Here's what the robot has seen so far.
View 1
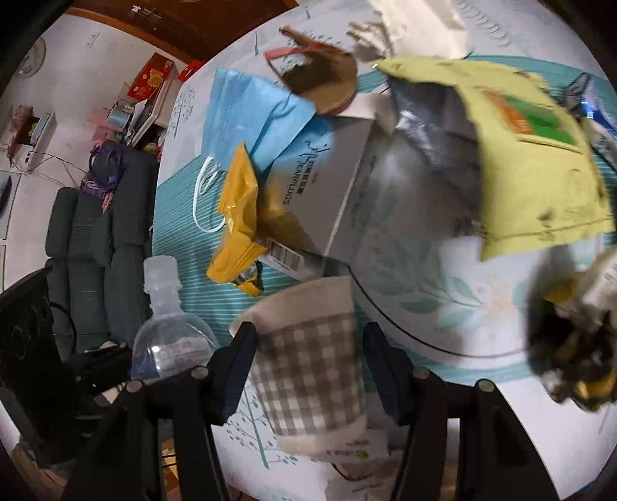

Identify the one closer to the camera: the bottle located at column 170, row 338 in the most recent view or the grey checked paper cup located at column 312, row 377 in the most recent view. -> grey checked paper cup
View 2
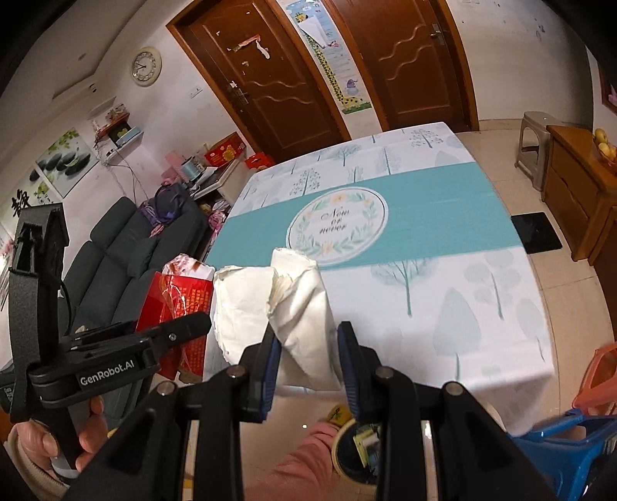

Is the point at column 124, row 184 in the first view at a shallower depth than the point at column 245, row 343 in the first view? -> no
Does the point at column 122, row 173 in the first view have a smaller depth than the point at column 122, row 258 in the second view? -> yes
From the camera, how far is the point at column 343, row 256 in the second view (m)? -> 0.375
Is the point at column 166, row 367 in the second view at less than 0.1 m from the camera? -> no
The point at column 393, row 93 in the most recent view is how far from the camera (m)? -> 1.552
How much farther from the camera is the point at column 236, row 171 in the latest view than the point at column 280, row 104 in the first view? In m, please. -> 1.860
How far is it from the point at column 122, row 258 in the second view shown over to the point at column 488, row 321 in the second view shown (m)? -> 2.288
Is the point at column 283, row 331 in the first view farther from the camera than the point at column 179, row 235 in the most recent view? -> no
